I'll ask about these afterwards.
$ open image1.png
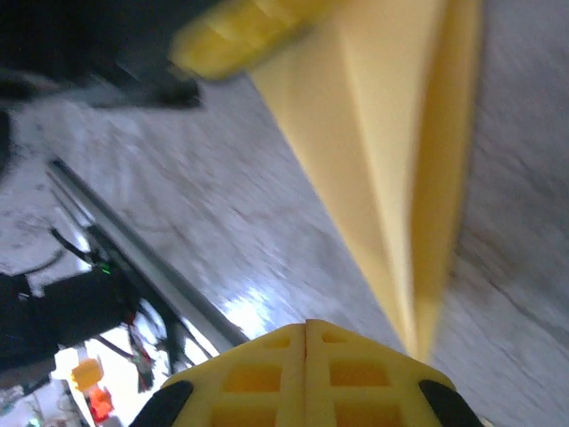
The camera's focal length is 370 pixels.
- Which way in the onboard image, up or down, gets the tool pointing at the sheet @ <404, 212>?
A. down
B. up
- B.
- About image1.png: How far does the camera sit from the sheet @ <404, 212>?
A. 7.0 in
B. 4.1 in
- B.
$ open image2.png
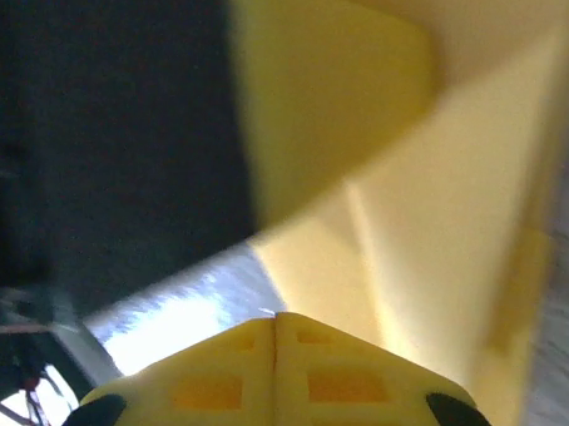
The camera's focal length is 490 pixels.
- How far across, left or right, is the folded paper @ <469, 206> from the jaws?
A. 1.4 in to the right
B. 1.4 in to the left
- A.
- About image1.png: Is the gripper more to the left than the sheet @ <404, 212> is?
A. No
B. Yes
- B.
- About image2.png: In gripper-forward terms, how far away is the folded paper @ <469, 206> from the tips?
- 0.3 in
